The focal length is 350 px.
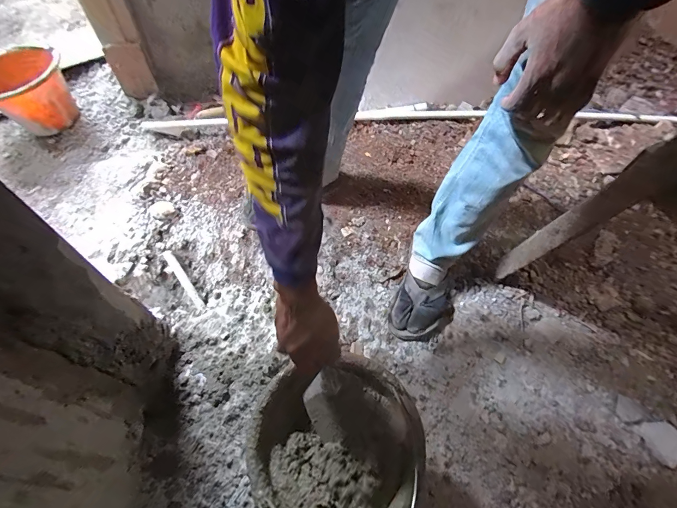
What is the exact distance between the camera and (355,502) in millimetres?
468

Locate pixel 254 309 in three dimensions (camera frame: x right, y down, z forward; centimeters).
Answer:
(-19.7, 13.1, 81.0)

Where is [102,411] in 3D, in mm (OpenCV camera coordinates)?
(-325, 218, 478)

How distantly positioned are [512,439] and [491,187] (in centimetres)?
47.3

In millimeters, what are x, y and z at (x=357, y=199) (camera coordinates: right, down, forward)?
(48, -139, 885)

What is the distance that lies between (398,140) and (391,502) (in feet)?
2.82

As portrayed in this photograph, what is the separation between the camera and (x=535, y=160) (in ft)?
1.73

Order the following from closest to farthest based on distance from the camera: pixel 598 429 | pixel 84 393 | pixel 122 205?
1. pixel 84 393
2. pixel 598 429
3. pixel 122 205

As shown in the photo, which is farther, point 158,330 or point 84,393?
point 158,330

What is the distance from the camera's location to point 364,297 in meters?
0.78

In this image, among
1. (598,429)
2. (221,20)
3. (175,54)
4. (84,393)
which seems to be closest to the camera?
(221,20)

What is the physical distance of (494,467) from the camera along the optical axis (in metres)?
0.62

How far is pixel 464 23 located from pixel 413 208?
1.922 feet

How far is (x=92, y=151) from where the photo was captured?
987mm

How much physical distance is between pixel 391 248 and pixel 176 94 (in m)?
0.84

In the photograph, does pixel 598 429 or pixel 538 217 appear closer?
pixel 598 429

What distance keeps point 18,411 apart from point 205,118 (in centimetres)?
91.1

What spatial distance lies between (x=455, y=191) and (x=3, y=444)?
27.11 inches

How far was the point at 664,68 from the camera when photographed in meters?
1.10

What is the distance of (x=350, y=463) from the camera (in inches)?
19.15

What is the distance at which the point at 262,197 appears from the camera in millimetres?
363

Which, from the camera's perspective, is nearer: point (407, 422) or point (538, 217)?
point (407, 422)

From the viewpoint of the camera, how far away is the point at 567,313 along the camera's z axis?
0.81 m
